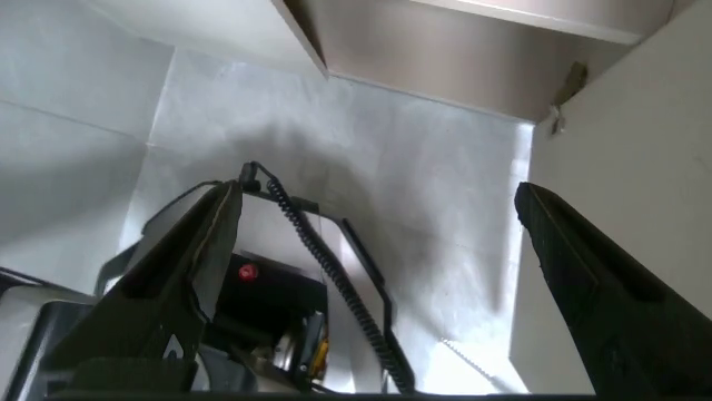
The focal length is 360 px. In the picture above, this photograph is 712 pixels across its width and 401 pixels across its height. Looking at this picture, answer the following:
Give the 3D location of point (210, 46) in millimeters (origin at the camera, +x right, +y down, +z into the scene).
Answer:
(-280, -298, 704)

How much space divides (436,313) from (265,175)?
44.8 centimetres

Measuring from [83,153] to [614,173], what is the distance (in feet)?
2.947

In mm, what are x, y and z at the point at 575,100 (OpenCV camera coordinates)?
(292, -130, 475)

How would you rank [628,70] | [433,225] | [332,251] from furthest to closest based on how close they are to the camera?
1. [433,225]
2. [332,251]
3. [628,70]

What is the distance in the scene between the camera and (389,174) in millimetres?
776

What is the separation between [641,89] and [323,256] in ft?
1.384

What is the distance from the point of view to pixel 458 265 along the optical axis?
0.750 m

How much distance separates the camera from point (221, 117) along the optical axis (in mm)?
847

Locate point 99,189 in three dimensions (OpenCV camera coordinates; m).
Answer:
(-0.561, -0.021, 0.793)

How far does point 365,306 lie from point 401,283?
0.238 meters

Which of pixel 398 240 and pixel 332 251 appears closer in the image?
pixel 332 251

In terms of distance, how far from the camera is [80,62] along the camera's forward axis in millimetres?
672

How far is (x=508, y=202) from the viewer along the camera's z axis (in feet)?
2.405

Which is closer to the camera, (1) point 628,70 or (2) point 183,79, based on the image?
(1) point 628,70

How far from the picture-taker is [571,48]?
22.61 inches

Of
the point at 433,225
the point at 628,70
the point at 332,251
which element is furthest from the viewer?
the point at 433,225

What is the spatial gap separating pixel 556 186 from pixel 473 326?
1.218 ft

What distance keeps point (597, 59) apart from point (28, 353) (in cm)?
76.4

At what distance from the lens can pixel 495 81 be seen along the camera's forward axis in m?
0.643

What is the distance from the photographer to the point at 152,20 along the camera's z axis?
0.637 metres

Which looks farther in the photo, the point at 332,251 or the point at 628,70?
the point at 332,251

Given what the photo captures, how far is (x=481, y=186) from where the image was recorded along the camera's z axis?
743mm
